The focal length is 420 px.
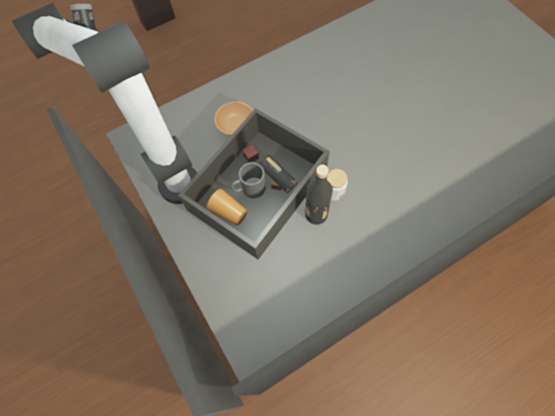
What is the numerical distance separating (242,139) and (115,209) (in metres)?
0.490

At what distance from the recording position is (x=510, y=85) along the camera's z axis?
1.582 m

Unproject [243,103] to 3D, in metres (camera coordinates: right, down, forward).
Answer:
(-0.124, -0.380, 1.535)

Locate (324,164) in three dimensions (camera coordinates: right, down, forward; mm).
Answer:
(156, -144, 1393)

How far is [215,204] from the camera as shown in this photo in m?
1.336

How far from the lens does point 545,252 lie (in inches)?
81.04

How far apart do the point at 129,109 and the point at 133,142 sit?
559mm

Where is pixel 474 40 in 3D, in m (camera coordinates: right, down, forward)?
(0.785, -0.668, 1.678)

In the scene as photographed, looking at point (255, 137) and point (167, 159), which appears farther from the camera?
point (255, 137)

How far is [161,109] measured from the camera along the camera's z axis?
1587 millimetres

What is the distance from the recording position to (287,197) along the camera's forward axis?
4.658 ft

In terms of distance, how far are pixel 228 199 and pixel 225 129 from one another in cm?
31.9

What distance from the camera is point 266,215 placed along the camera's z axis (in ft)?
4.579

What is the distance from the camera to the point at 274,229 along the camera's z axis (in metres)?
1.301

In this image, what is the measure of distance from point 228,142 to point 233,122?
20.0cm

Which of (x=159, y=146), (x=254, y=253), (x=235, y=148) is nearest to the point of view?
(x=159, y=146)

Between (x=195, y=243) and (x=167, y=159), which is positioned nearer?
(x=167, y=159)

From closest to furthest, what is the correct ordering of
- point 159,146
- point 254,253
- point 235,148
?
point 159,146 → point 254,253 → point 235,148

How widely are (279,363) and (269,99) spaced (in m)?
0.964

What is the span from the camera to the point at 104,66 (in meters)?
0.856

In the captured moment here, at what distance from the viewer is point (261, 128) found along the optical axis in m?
1.495

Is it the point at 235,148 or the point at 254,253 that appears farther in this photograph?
the point at 235,148

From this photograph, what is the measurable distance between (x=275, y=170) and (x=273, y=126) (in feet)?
0.564
